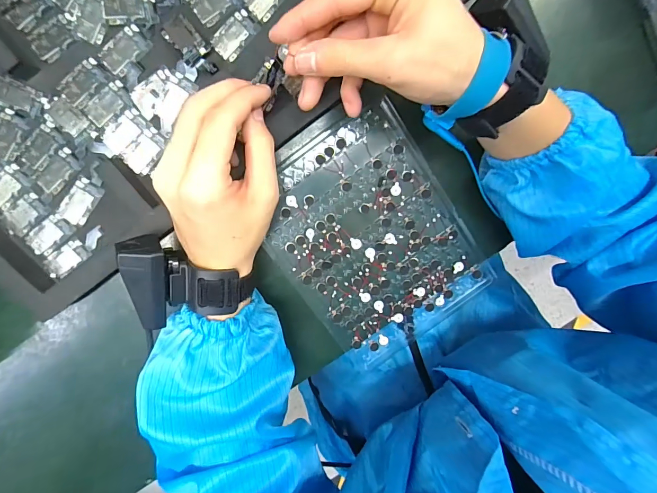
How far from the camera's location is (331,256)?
33.1 cm

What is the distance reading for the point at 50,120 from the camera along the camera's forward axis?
0.900ft

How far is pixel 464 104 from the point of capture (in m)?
0.240

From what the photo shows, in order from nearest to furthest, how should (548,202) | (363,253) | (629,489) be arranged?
(629,489), (548,202), (363,253)

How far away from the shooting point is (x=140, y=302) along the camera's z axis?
0.846 feet

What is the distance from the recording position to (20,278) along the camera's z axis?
0.280 meters

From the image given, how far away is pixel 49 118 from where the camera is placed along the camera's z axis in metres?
0.274

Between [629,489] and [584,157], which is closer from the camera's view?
[629,489]

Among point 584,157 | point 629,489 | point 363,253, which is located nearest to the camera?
point 629,489

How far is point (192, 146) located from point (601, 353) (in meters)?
0.339

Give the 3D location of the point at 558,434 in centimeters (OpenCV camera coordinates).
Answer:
(13.5, 11.1, 20.2)

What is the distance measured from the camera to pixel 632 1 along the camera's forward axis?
0.311 metres

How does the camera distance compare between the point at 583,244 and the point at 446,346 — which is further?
the point at 446,346

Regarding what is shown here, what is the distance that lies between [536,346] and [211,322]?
0.266 m

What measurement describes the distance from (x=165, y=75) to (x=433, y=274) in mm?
297

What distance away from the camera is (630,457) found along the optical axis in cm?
18.0

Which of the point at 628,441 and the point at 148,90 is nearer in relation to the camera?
the point at 628,441

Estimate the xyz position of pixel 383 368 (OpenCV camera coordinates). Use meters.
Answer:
(0.071, 0.159, 0.448)

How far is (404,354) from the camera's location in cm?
43.6

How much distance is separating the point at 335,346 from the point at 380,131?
0.699 feet

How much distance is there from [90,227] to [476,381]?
34.8 cm

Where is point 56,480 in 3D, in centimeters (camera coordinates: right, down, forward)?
(-29.8, 25.5, 37.7)

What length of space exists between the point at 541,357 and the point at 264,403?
231 millimetres
